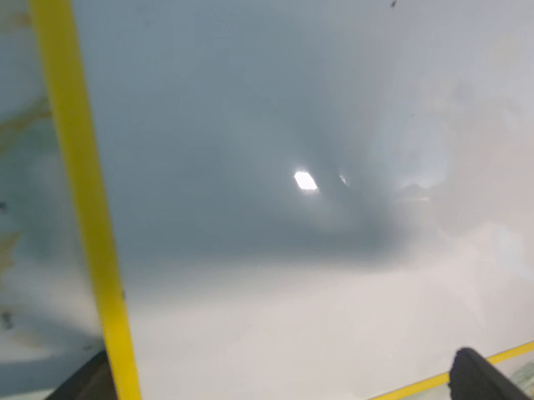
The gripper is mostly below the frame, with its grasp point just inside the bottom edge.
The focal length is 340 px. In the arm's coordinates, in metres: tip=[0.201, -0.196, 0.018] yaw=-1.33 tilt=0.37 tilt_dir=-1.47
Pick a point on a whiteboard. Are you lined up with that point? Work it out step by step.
Whiteboard: at (420, 98)
Spot straight below the gripper: (264, 337)
Error right in the image ≈ 0.039 m
Error up in the image ≈ 0.066 m
Image right, in the arm's axes = (cos(yaw), sin(yaw)) = (cos(-1.33), sin(-1.33)) = (0.238, -0.971)
Image up, in the arm's axes = (-sin(yaw), cos(yaw)) = (0.971, 0.238)
Move = error right · image right + error up · image up = 0.039 · (0.238, -0.971) + 0.066 · (0.971, 0.238) = (0.073, -0.022) m
Goal = tip + move = (0.201, -0.196) + (0.073, -0.022) = (0.274, -0.218) m
Distance to move = √(0.073² + (-0.022)²) = 0.076 m
Lined up (within 0.02 m)? 0.076 ≥ 0.02, so no
